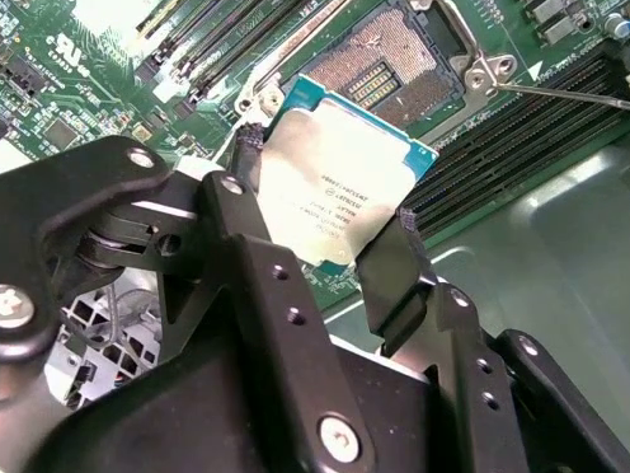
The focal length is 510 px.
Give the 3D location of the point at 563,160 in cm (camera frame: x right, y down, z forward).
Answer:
(11.3, -3.5, 23.7)

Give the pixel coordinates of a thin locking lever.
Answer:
(588,94)

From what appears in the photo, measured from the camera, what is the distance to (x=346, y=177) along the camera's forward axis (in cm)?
14.7

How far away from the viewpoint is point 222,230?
0.10 metres

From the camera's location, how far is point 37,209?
0.253 feet

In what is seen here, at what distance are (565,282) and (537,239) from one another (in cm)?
2.9

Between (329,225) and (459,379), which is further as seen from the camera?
(329,225)

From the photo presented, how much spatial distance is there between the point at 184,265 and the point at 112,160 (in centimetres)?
2.7

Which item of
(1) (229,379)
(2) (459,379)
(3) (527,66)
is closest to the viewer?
(1) (229,379)

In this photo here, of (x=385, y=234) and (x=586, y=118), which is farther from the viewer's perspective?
(x=586, y=118)

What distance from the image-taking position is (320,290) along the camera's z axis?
281mm

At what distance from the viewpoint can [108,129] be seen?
0.721 feet

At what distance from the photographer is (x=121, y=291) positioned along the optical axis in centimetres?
29.5

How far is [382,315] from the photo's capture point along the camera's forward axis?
0.459ft

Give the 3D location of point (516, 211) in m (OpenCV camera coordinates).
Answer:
(0.096, -0.012, 0.248)

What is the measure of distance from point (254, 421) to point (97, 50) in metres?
0.18

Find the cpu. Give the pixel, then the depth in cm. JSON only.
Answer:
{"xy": [349, 168], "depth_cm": 14.6}

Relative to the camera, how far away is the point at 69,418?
6.0cm

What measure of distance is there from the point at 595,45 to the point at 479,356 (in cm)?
16.7
